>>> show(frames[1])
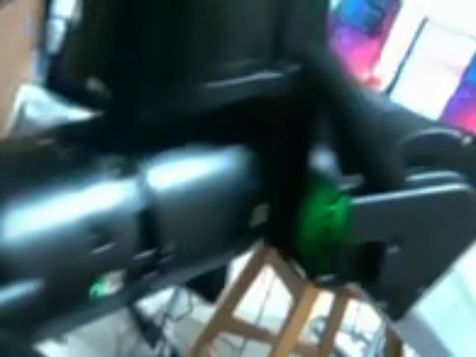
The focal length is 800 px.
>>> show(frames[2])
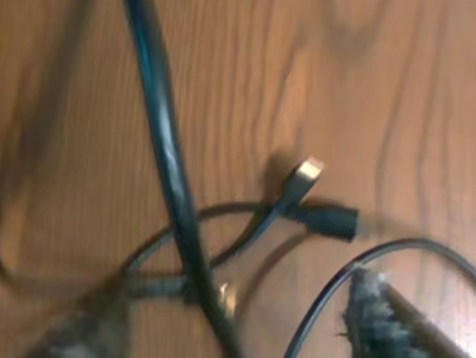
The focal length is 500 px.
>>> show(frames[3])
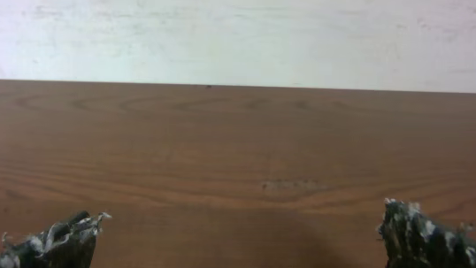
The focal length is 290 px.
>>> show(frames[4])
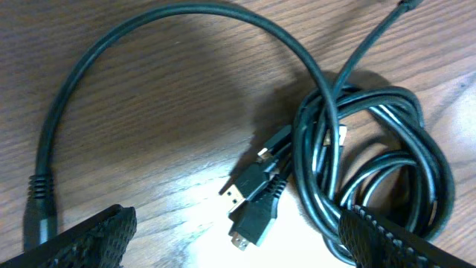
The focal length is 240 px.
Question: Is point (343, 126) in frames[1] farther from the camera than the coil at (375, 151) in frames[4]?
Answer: Yep

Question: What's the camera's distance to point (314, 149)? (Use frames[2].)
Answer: 34 cm

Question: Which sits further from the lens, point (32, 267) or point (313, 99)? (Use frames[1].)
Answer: Point (313, 99)

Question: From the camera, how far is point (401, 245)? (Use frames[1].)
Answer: 25 cm

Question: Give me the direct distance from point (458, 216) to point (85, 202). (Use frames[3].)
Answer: 42 cm

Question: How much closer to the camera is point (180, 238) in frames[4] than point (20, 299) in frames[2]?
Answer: 18 cm

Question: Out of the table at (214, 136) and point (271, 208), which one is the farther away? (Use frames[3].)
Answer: The table at (214, 136)

